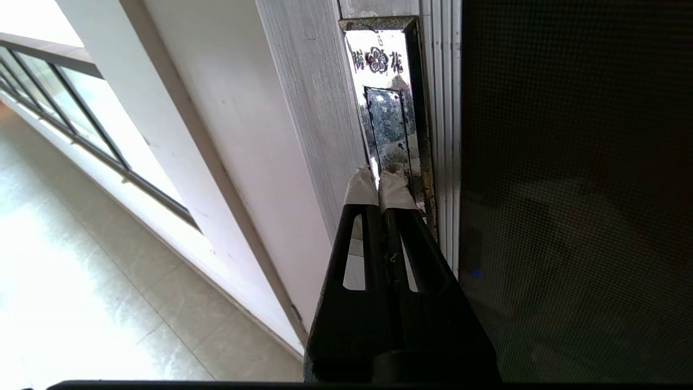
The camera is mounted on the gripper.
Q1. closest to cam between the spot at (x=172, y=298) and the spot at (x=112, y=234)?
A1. the spot at (x=172, y=298)

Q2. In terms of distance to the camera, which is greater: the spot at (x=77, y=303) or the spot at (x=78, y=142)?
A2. the spot at (x=78, y=142)

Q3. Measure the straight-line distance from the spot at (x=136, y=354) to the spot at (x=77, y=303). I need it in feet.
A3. 2.0 feet

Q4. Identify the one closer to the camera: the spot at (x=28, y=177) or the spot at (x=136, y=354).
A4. the spot at (x=136, y=354)

